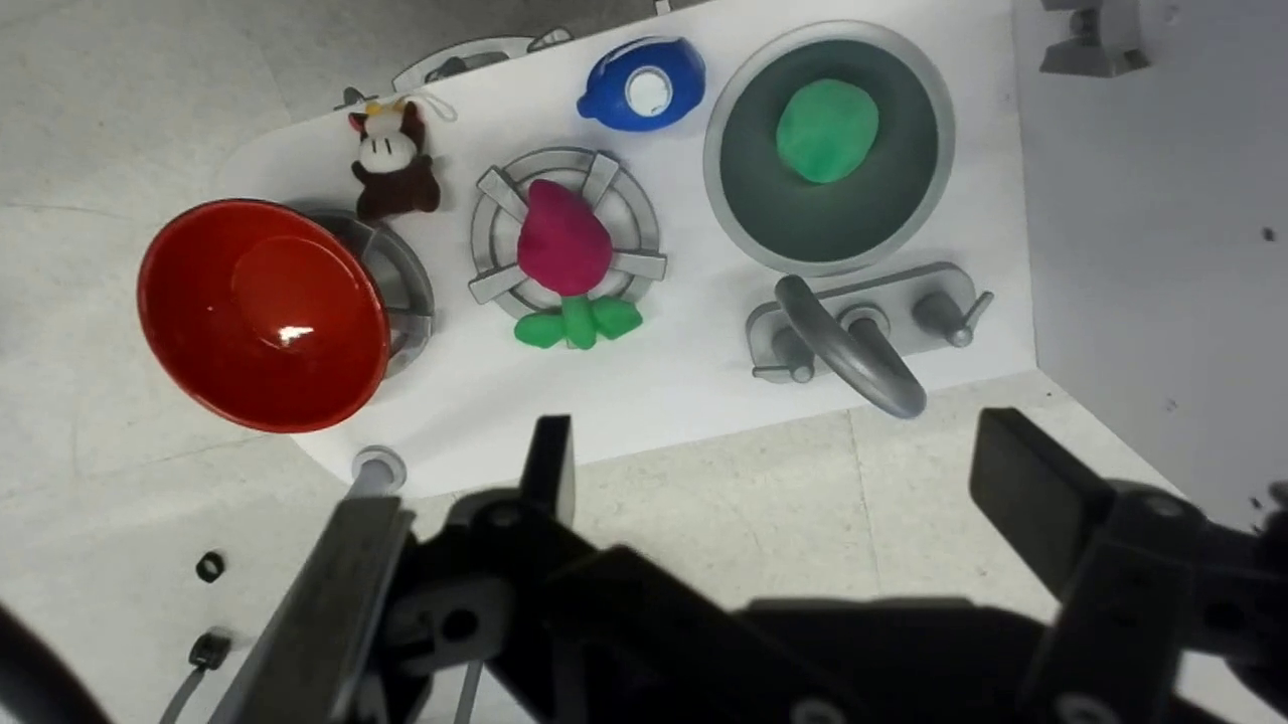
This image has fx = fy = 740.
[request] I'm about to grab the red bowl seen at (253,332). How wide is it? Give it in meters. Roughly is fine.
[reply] ~0.17 meters
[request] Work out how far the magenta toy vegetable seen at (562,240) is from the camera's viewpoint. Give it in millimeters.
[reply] ~462 millimeters
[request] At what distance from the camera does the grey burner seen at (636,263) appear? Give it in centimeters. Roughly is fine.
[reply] ~50 centimeters
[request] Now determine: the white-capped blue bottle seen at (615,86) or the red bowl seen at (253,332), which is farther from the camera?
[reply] the red bowl
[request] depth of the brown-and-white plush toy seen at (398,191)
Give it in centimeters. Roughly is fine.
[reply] ~49 centimeters
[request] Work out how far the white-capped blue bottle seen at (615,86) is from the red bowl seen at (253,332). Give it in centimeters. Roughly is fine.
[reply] ~33 centimeters
